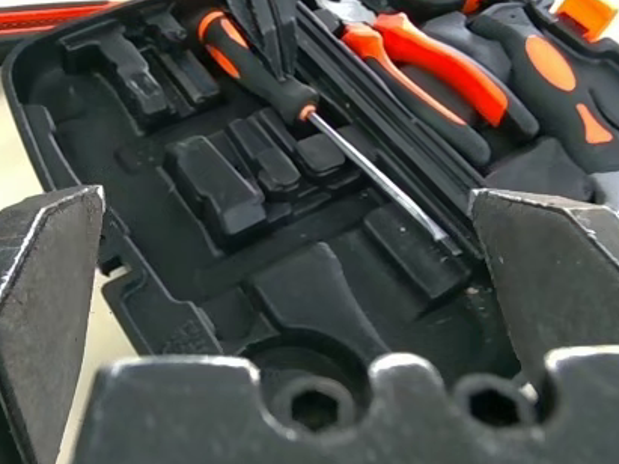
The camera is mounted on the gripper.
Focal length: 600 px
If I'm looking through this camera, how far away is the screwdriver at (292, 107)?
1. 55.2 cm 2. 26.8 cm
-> 2
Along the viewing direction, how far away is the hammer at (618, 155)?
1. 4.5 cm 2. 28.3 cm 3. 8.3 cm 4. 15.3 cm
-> 2
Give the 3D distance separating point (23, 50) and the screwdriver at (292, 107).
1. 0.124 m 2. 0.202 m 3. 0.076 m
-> 1
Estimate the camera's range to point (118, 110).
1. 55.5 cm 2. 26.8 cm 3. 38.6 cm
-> 2
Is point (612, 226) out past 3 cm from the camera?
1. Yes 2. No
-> 1
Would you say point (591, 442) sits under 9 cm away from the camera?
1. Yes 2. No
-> 1
